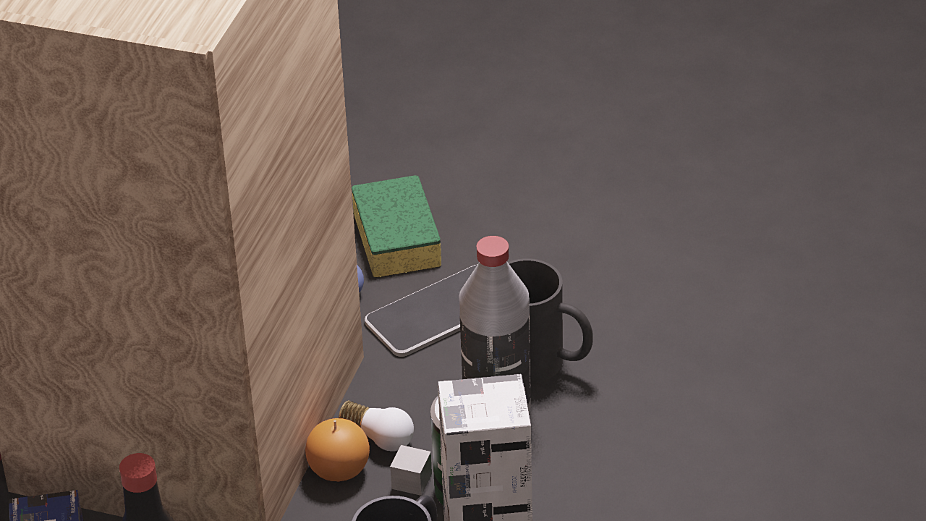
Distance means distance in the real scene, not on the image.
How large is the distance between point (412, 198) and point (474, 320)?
1.092 ft

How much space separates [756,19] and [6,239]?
1111 mm

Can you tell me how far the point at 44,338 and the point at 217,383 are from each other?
0.167 meters

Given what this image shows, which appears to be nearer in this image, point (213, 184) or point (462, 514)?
point (213, 184)

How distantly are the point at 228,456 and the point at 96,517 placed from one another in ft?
0.596

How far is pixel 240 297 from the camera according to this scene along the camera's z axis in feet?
7.198

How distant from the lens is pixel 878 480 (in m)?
2.434

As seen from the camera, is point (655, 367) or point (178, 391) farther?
point (655, 367)

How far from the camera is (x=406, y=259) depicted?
267.0 centimetres

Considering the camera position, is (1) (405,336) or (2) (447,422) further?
(1) (405,336)

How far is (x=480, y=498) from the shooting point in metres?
2.258

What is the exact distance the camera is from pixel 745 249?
269.6 centimetres

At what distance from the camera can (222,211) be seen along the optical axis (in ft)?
6.976

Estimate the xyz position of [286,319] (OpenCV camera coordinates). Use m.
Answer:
(-0.161, 0.054, 2.324)

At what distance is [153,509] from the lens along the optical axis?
7.118ft

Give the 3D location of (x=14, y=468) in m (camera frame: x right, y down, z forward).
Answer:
(-0.427, 0.198, 2.431)

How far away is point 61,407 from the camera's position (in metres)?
2.352
